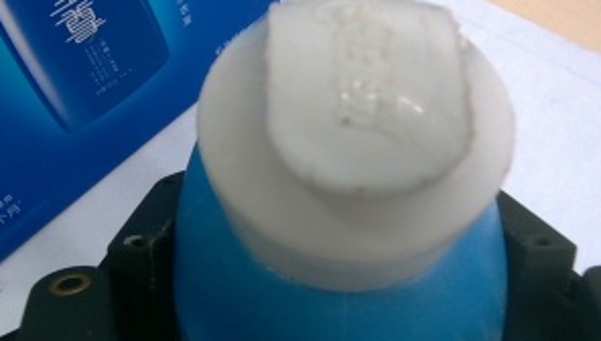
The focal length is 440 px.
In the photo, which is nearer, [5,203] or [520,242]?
[520,242]

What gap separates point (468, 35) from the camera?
0.31 metres

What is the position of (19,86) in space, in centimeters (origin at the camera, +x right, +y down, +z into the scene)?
(-11.7, -3.5, 17.6)

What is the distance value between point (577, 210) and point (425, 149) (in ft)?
0.77

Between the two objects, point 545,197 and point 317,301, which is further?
point 545,197

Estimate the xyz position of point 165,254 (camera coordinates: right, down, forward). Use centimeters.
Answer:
(-2.4, 1.5, 7.7)

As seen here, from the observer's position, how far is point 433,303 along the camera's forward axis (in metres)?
0.07

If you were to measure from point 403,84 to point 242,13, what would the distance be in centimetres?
22.6

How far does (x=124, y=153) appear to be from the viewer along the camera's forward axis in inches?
10.02

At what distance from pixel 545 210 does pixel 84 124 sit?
246mm

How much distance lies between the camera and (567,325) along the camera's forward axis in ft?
0.24

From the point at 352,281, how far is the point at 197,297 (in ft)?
0.09

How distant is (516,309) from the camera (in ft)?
0.26

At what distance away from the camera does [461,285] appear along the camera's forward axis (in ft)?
0.23

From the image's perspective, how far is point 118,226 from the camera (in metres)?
0.24

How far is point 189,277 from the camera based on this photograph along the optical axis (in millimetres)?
73

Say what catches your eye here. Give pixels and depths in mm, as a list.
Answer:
- blue bottle [336, 337]: 63 mm
- white flip cap [356, 116]: 53 mm

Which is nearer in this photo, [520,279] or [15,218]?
[520,279]
